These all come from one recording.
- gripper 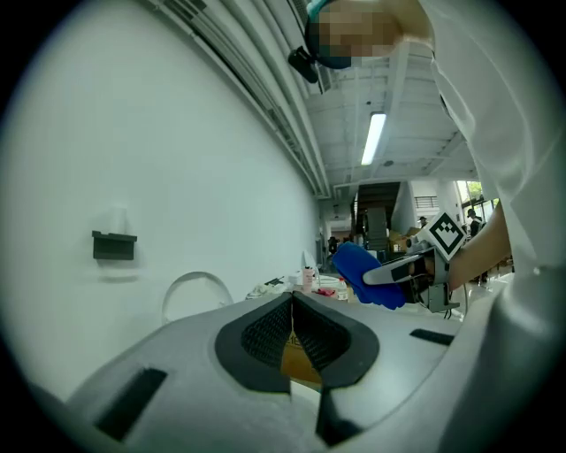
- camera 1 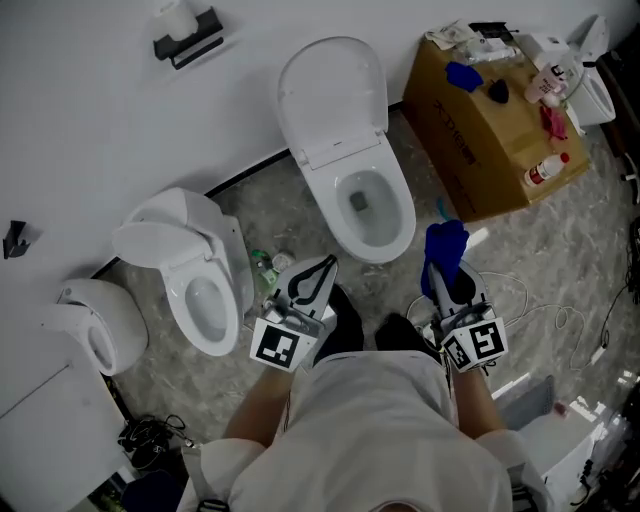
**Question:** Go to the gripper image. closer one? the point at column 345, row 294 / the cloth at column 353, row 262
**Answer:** Measured from the camera, the closer of the point at column 345, row 294 and the cloth at column 353, row 262 is the cloth at column 353, row 262.

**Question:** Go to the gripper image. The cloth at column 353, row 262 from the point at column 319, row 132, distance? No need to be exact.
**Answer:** A straight line from the cloth at column 353, row 262 to the point at column 319, row 132 would be 2.4 metres long.

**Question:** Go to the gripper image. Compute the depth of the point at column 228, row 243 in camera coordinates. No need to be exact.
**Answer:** The distance between the camera and the point at column 228, row 243 comes out to 0.9 metres.

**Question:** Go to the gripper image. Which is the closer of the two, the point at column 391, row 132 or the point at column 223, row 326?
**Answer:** Checking the point at column 391, row 132 against the point at column 223, row 326, the one with less depth is the point at column 223, row 326.

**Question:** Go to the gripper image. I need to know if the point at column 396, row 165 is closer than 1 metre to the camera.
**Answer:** No

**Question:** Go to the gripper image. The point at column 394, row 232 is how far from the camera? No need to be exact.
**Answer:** Judging by eye, the point at column 394, row 232 is 3.0 metres from the camera.

